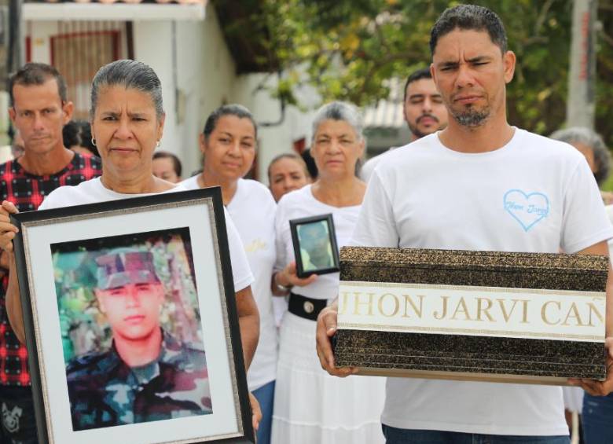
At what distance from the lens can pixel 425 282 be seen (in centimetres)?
287

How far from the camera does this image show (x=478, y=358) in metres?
2.86

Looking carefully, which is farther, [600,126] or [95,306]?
[600,126]

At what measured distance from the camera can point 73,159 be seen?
4.43 meters

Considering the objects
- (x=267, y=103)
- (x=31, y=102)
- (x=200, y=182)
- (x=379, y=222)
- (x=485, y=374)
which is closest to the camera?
(x=485, y=374)

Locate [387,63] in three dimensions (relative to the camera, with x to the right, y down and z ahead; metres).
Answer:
(1.30, -2.53, 15.97)

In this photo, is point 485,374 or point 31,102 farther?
point 31,102

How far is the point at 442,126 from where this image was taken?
18.9 ft

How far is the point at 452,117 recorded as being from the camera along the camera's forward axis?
10.9 feet

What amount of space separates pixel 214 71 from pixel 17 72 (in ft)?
35.7

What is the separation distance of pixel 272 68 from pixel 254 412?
13456 millimetres

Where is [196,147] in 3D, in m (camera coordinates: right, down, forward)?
(-1.51, -1.02, 13.66)

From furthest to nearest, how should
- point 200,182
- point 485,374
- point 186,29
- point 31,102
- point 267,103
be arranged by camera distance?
point 267,103 → point 186,29 → point 200,182 → point 31,102 → point 485,374

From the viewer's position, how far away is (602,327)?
2.81m

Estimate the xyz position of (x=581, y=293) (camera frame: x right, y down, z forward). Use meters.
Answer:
(0.77, 0.20, 2.81)

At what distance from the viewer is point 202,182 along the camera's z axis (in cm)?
542

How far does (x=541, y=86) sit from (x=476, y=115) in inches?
494

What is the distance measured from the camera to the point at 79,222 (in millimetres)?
2910

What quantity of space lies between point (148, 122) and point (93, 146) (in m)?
2.78

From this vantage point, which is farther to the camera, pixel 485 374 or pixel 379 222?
pixel 379 222

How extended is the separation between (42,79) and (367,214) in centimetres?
190

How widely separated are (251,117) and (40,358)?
2.75 m

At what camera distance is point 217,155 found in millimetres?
5293
